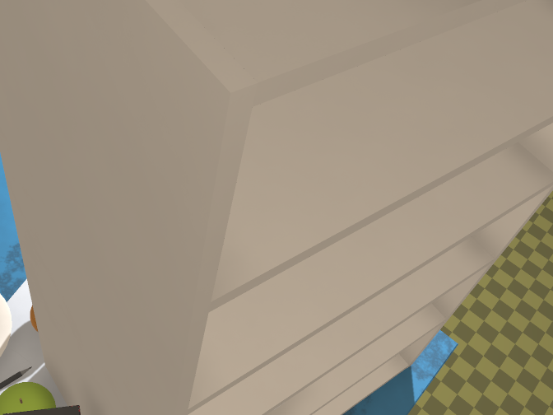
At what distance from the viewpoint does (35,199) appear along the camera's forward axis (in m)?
0.500

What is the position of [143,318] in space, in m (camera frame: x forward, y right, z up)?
(0.385, -0.079, -0.066)

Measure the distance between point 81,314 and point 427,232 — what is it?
0.298m

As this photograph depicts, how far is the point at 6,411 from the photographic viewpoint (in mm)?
757

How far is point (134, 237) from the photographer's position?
1.110ft

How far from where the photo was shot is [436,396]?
5.896ft

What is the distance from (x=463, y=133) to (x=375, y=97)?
6.2 centimetres

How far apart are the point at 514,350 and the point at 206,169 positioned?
6.228 ft

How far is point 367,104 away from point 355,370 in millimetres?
438

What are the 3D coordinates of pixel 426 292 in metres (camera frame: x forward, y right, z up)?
(0.696, 0.159, -0.090)

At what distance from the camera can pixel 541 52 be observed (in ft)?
1.663

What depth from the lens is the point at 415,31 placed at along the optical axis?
25.1cm

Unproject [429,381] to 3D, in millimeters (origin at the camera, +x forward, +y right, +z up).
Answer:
(963, 225, -255)

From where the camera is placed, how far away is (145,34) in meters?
0.236

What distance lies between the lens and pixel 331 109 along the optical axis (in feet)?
1.382

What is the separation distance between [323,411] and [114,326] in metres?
0.511

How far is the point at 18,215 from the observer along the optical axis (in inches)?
23.12
